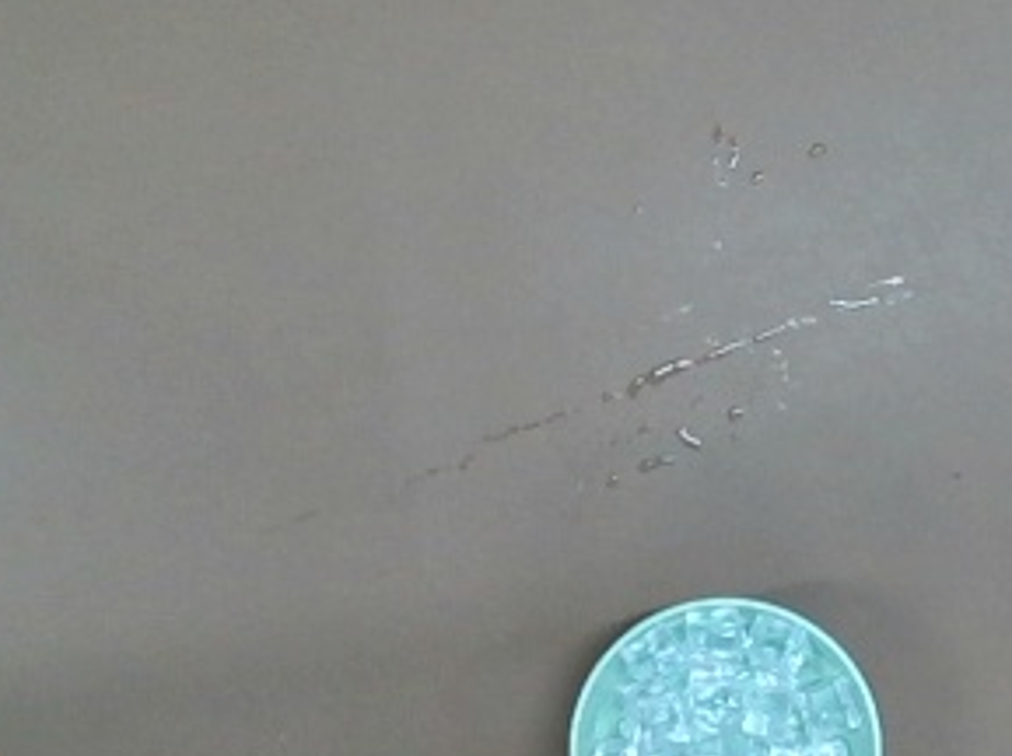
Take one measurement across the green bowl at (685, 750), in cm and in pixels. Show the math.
True span ≈ 13.4 cm
Edges: (572, 750), (880, 750)
Apparent span = 880 - 572 = 308 px
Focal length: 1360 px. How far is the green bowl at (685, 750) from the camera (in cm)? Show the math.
Distance = focal length × true span / apparent span = 1360 × 13.4 / 308 = 59.2 cm
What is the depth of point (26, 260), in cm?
61.8
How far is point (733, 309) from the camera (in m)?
0.619
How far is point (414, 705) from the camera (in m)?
0.636
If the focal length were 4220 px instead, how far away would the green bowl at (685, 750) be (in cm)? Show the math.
Distance = focal length × true span / apparent span = 4220 × 13.4 / 308 = 183.6 cm
